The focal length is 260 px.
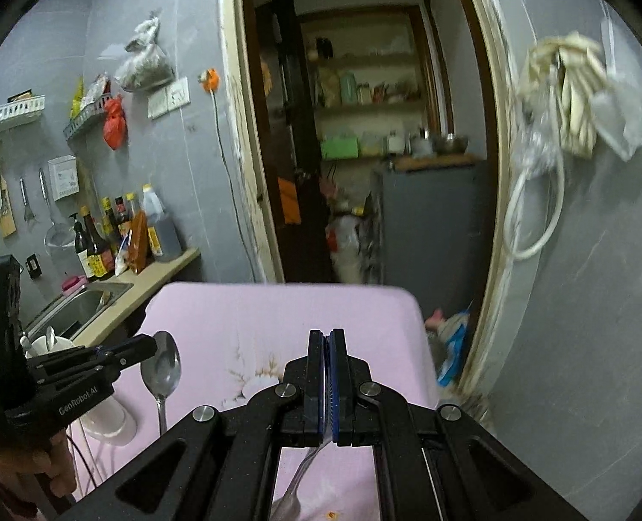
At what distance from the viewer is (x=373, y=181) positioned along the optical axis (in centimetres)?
121.2

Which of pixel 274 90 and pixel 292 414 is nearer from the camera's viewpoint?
pixel 292 414

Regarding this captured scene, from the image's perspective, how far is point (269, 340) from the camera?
37.3 cm

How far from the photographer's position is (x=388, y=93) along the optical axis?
154.1 cm

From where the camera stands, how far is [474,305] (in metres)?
0.847

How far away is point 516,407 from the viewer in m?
0.583

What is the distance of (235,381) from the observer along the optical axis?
308 mm

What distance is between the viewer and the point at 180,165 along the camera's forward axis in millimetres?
671

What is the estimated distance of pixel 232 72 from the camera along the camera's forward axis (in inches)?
21.36

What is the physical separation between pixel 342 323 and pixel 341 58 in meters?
1.856

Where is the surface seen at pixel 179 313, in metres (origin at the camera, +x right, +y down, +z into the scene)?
(-0.257, 0.094, 0.421)

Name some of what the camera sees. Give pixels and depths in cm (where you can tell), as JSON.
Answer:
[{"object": "pink tablecloth", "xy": [255, 324], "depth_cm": 40.2}, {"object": "fork", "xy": [302, 469], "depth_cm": 18.7}, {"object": "sink", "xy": [84, 303]}]

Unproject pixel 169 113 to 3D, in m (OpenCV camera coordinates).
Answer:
(-0.451, -0.445, 0.600)

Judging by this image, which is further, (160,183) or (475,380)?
(475,380)

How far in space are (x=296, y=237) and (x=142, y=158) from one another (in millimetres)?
1010

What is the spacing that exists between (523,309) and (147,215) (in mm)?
1211

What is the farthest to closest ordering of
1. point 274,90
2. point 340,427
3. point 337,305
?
point 274,90 → point 337,305 → point 340,427

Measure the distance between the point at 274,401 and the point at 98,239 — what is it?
0.948m
